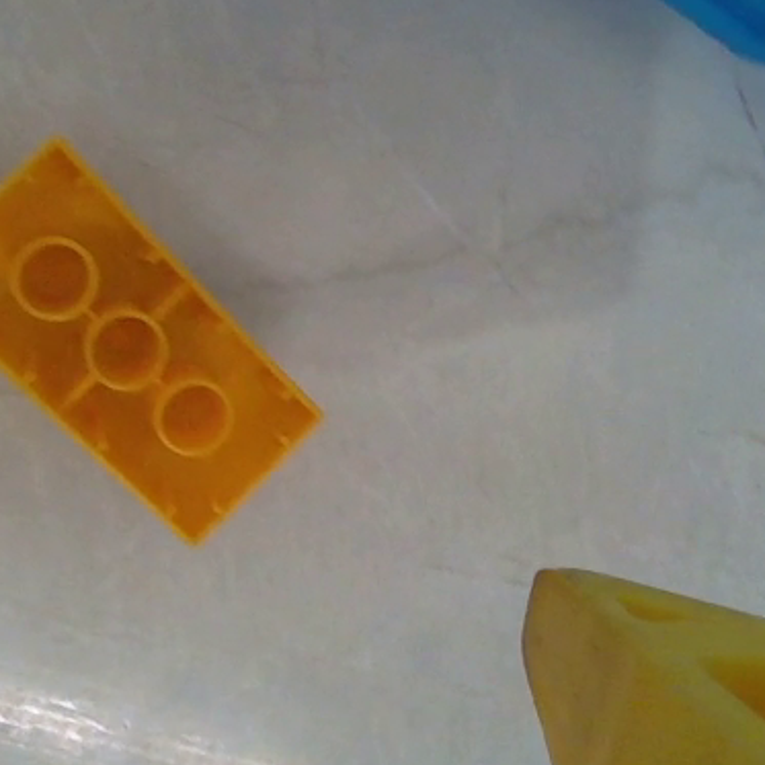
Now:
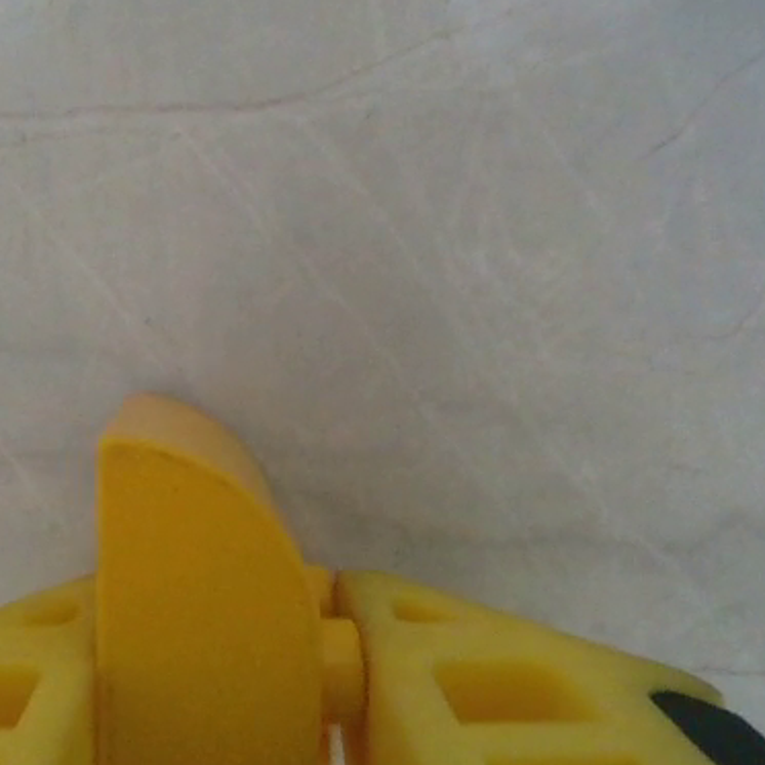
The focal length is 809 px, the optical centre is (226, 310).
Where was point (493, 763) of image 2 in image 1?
on the gripper
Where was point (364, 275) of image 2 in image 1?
out of view
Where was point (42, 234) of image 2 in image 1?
out of view
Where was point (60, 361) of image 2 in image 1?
out of view
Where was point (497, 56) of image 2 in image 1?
out of view
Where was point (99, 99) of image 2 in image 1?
out of view
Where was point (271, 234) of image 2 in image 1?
out of view
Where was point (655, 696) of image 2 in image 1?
on the gripper
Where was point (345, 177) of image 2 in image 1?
out of view
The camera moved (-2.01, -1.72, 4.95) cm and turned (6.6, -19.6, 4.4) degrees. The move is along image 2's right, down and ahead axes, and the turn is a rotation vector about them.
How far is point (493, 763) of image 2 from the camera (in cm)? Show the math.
In image 1: it moves with the camera, so can't triangulate
Depth by eye ≈ 5.6 cm
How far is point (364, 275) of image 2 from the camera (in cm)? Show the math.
In image 1: out of view, so can't triangulate
Depth by eye ≈ 9.8 cm
